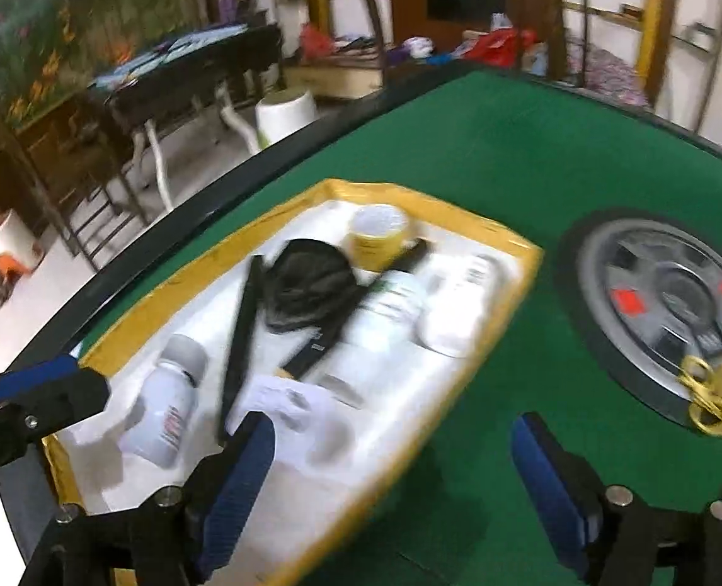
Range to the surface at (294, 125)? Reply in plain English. From the lens, the surface at (294, 125) is about 65 inches away.
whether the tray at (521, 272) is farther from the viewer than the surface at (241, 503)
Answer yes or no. yes
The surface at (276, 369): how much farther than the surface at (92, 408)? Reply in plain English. Seen from the camera, the surface at (276, 369) lies further off than the surface at (92, 408) by about 4 inches.
